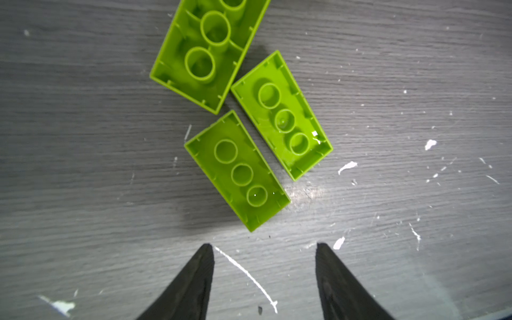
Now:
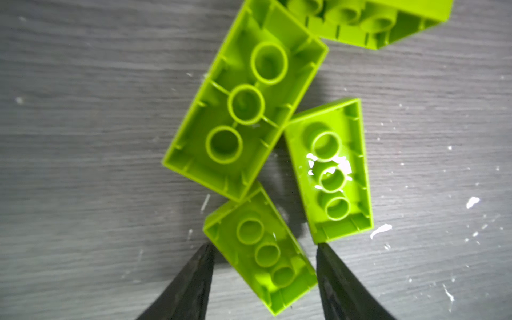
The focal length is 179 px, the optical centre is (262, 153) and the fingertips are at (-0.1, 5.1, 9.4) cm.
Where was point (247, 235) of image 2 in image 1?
[223, 156]
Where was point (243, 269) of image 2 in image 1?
[221, 186]
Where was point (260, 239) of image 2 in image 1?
[235, 159]
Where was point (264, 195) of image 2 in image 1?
[235, 117]
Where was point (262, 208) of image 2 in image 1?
[235, 130]
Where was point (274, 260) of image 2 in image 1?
[248, 180]
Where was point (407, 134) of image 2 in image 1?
[365, 77]
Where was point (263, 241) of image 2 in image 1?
[237, 162]
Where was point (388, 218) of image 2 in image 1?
[353, 155]
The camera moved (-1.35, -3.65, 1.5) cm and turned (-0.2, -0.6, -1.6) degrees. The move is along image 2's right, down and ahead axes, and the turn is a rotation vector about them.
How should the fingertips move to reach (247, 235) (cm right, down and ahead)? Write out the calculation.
Match in image 1: (223, 156)
Lens distortion: small
Without the rotation = (223, 156) rotated by (0.2, 0.6, 1.6) degrees = (225, 154)
Parallax in y = 154 - 235 = -81 px
Pixels from centre = 154 - 153 = 1 px
Depth = (focal length · move down - pixels from centre · move ahead) / parallax = (179 · (-3.65) - 1 · 1.5) / (-81) = (-653.35 - 1.5) / (-81) = -654.85 / (-81) = 8.1 cm
Right of the camera ≈ -0.7 cm
Down from the camera ≈ 3.5 cm
Offset = (right, down, depth) - fingertips = (-0.7, 3.5, 8.1) - (-0.1, 5.1, 9.4) = (-0.6, -1.6, -1.3) cm
Would closing now pinch that exact spot? no
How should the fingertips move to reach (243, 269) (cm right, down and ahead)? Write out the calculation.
Match in image 1: (221, 186)
Lens distortion: small
Without the rotation = (221, 186) rotated by (0.2, 0.6, 1.6) degrees = (222, 184)
Parallax in y = 184 - 269 = -85 px
Pixels from centre = 184 - 153 = 31 px
Depth = (focal length · move down - pixels from centre · move ahead) / parallax = (179 · (-3.65) - 31 · 1.5) / (-85) = (-653.35 - 46.5) / (-85) = -699.85 / (-85) = 8.2 cm
Right of the camera ≈ -0.9 cm
Down from the camera ≈ 5.0 cm
Offset = (right, down, depth) - fingertips = (-0.9, 5.0, 8.2) - (-0.1, 5.1, 9.4) = (-0.8, -0.1, -1.2) cm
Would closing now pinch that exact spot? yes
